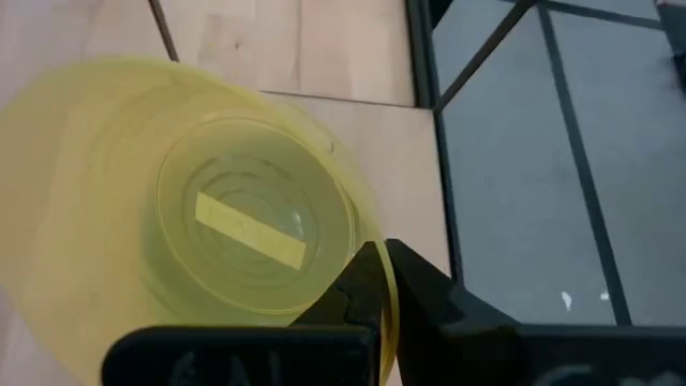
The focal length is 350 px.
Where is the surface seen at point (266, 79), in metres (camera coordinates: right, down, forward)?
(-0.073, -0.108, 0.321)

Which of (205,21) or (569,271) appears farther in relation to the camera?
(569,271)

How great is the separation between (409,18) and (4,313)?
1.399 feet

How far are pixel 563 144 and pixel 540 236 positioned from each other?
18.04 inches

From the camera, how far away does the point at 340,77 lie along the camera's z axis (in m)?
0.338

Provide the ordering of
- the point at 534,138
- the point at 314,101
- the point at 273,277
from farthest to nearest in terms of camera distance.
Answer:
the point at 534,138 → the point at 314,101 → the point at 273,277

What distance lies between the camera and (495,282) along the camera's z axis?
1.215 meters

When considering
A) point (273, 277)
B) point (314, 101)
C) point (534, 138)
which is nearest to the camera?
point (273, 277)

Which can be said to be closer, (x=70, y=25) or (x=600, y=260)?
(x=70, y=25)

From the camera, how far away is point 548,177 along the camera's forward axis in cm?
141.1

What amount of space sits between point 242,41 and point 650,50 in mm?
2313

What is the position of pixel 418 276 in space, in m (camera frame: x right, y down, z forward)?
(0.017, 0.018, 0.078)

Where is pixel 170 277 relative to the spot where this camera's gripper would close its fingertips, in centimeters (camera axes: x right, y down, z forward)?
(-8.4, 1.6, 3.6)

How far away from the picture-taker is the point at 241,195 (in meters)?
0.149

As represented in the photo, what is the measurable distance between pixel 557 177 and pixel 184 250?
1.593 meters

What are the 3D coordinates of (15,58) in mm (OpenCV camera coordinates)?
(-269, -112, 281)

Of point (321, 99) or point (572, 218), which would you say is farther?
point (572, 218)

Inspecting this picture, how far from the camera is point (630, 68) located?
5.644ft

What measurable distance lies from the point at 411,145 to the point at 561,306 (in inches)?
50.47

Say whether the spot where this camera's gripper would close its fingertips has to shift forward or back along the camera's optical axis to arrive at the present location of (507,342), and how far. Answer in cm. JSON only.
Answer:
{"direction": "back", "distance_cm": 7.2}

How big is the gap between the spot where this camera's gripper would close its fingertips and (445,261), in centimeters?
16.4

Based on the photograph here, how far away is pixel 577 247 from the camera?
1332mm

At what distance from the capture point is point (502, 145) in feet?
4.638

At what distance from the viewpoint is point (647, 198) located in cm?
148.1

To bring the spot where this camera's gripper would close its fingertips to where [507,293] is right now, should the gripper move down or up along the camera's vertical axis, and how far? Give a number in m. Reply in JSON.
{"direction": "down", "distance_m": 0.324}

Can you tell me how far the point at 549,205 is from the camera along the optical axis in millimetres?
1369

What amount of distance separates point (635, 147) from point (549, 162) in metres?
0.491
